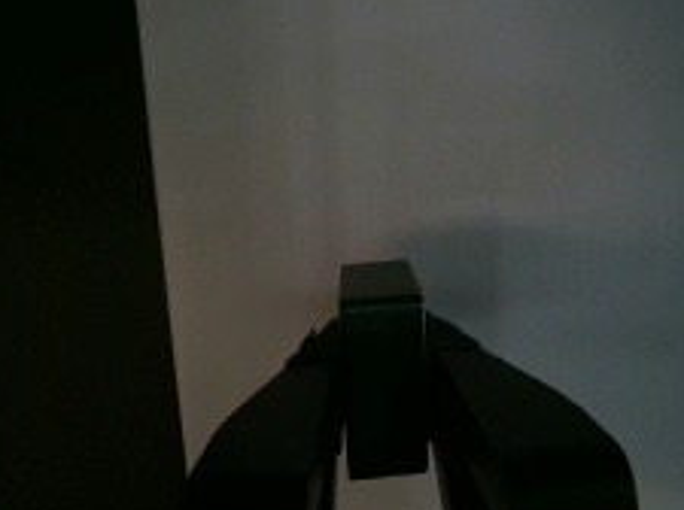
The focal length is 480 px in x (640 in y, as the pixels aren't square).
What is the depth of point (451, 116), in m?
0.155
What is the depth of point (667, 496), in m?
0.170
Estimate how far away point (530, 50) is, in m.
0.150
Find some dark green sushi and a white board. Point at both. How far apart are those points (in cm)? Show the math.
Dark green sushi: at (387, 359), depth ≈ 10.7 cm
White board: at (527, 80), depth ≈ 15.1 cm
Gap across the image ≈ 7.8 cm
Depth gap = 15.1 - 10.7 = 4.4 cm
Straight-line distance = √(gap across the image² + depth gap²) = √(7.8² + 4.4²) = 9.0 cm
